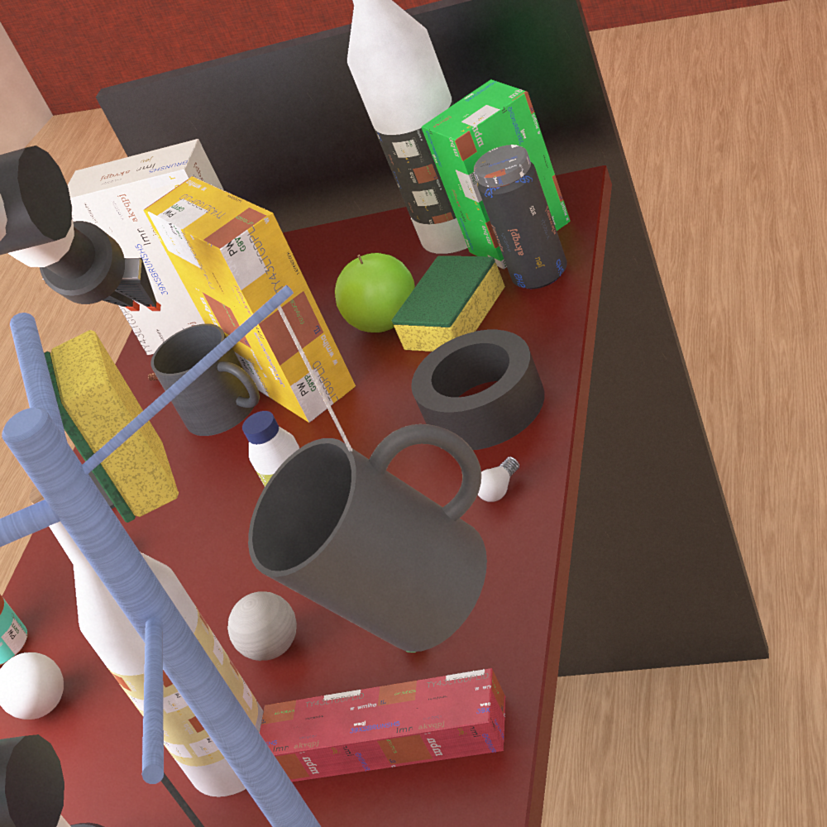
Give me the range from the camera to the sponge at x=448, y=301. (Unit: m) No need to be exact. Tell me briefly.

The scene depth at the sponge at x=448, y=301 is 1.4m.

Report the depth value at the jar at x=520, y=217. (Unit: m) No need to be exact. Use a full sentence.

The photo places the jar at x=520, y=217 at a depth of 1.4m.

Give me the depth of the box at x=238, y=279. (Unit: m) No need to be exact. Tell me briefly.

The depth of the box at x=238, y=279 is 1.3m.

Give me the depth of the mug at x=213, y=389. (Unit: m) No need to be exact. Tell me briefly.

The mug at x=213, y=389 is at a depth of 1.4m.

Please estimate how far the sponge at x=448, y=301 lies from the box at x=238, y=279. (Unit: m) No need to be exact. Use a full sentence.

The distance from the sponge at x=448, y=301 to the box at x=238, y=279 is 0.2m.

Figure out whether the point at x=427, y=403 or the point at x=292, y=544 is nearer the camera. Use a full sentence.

The point at x=292, y=544 and the point at x=427, y=403 differ in depth, and the closer of them is the point at x=292, y=544.

